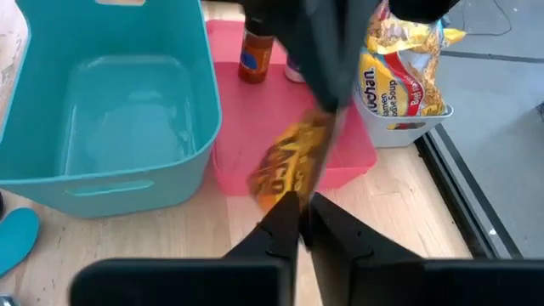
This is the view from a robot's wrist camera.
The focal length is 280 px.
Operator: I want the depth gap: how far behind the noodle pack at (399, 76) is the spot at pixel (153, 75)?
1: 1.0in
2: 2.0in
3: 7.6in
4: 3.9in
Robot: 4
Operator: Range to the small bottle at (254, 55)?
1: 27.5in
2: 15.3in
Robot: 2
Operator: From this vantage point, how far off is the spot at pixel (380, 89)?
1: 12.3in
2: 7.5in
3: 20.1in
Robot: 1
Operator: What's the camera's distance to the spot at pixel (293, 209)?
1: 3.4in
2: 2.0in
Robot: 1
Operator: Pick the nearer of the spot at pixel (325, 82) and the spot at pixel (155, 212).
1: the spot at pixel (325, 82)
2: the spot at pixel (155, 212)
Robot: 1
